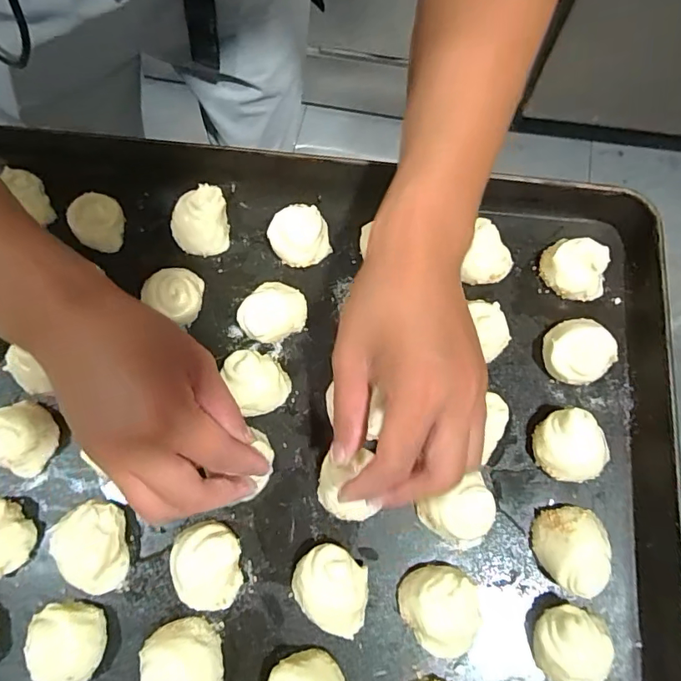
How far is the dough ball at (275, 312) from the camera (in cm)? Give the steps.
Opposite edges: (236, 312), (307, 312)
True size ≈ 5.0 cm
Apparent size = 307 - 236 = 71 px
Focal length ≈ 480 px
Depth = focal length * true size / apparent size = 480 * 5.0 / 71 = 33.8 cm
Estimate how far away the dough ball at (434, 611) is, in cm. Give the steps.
Opposite edges: (438, 563), (438, 658)
True size ≈ 5.6 cm
Apparent size = 658 - 563 = 95 px
Depth = focal length * true size / apparent size = 480 * 5.6 / 95 = 28.3 cm
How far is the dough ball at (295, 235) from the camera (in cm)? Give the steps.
Opposite edges: (266, 235), (329, 235)
True size ≈ 4.7 cm
Apparent size = 329 - 266 = 63 px
Depth = focal length * true size / apparent size = 480 * 4.7 / 63 = 35.8 cm
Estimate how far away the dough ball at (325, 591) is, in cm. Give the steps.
Opposite edges: (330, 542), (330, 634)
True size ≈ 5.5 cm
Apparent size = 634 - 542 = 92 px
Depth = focal length * true size / apparent size = 480 * 5.5 / 92 = 28.7 cm
